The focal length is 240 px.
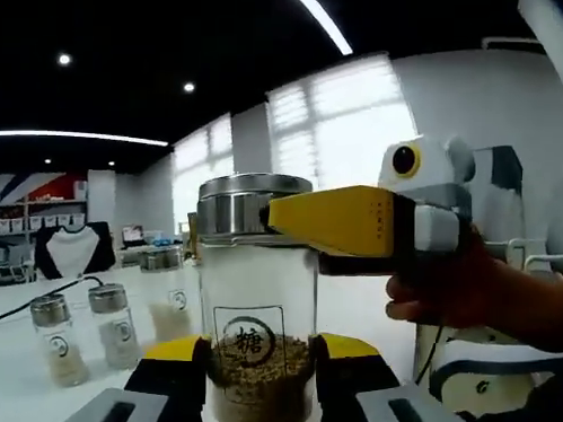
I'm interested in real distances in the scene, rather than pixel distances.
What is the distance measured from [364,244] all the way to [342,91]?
9.114ft

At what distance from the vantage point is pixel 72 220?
10.708 ft

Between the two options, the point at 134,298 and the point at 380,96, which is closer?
the point at 134,298

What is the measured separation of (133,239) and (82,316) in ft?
9.745

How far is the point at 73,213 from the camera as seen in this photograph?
333.7 centimetres

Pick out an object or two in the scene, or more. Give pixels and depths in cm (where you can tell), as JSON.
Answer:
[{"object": "steel lid", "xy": [253, 203], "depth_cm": 8.2}, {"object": "clear glass seasoning bottle", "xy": [257, 302]}]

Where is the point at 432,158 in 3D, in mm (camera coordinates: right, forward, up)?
(105, 139, 38)

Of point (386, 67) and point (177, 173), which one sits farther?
point (177, 173)

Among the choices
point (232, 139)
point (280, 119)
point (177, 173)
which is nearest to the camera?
point (280, 119)

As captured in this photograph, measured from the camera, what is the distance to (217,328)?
0.266ft

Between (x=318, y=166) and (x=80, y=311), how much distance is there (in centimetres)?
250.5

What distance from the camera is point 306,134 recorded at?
2651 mm

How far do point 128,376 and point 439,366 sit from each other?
0.375m

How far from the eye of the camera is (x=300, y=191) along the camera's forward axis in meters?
0.089

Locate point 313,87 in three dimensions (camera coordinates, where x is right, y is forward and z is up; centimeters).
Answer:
(40.1, 258.2, 149.3)

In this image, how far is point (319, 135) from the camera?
2569 millimetres

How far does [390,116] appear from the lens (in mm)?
2133

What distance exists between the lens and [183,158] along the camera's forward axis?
395.7 centimetres
